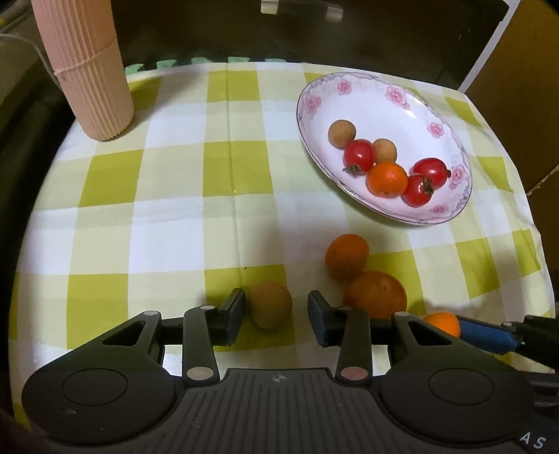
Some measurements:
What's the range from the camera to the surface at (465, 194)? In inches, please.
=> 7.5
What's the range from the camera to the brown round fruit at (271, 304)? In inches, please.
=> 5.7
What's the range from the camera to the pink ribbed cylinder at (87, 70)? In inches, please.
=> 4.9
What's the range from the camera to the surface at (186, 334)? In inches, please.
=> 3.2
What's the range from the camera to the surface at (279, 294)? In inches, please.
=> 5.8
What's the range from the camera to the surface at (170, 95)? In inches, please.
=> 9.1
